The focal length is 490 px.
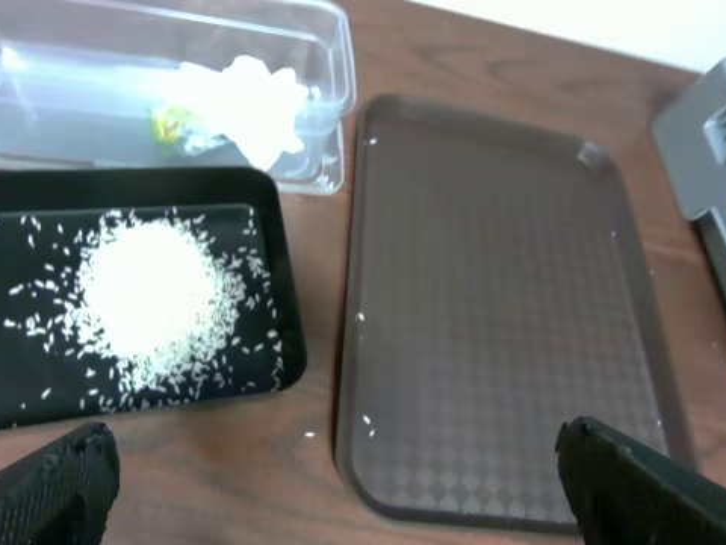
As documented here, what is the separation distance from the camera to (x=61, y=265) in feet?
1.159

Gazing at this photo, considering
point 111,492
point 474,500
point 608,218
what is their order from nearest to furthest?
1. point 111,492
2. point 474,500
3. point 608,218

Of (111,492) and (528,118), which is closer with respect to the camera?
(111,492)

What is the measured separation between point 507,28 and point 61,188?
578 millimetres

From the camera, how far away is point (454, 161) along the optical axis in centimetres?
51.4

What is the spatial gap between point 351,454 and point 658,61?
0.705 meters

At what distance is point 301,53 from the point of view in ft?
1.486

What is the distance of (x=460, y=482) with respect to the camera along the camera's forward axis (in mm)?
360

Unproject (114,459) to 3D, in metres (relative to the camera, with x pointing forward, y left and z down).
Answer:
(0.093, 0.049, 0.037)

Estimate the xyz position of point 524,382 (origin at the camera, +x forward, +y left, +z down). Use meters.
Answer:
(0.412, -0.132, 0.090)

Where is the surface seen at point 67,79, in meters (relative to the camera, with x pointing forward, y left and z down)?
(0.317, 0.199, -0.130)

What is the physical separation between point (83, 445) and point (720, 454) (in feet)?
1.691

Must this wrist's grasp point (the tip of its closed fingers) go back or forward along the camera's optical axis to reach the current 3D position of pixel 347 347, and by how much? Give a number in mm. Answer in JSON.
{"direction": "forward", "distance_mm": 281}

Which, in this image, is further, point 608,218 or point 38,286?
point 608,218

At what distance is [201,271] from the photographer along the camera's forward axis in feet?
1.249

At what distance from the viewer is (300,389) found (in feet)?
1.185

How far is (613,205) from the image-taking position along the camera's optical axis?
544 mm

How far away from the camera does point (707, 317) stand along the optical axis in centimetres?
50.6

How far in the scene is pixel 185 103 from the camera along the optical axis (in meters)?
0.347

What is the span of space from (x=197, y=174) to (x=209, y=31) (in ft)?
0.483

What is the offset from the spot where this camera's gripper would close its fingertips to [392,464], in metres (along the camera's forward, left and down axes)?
(0.258, -0.027, 0.103)

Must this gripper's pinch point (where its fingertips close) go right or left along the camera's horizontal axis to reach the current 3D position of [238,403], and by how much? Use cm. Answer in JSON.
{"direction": "left", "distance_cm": 8.3}

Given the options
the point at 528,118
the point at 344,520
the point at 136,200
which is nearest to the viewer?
the point at 344,520

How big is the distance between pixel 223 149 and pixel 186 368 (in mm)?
180

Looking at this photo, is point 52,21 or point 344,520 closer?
point 344,520

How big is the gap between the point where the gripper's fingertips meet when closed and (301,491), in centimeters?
26.3

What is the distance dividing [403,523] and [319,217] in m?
0.251
